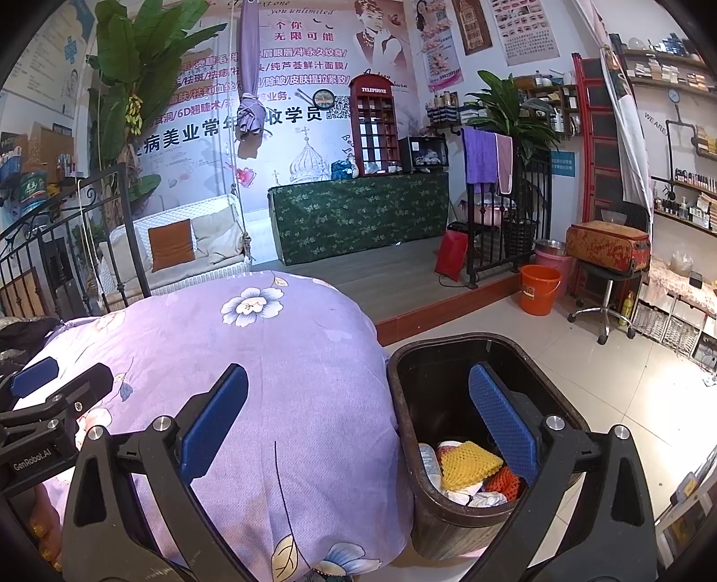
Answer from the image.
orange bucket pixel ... column 537, row 290
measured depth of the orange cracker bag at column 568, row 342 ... Not in this picture.
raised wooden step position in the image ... column 449, row 303
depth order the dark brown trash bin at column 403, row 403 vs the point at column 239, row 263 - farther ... The point at column 239, row 263.
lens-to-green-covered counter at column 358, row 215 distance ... 260 cm.
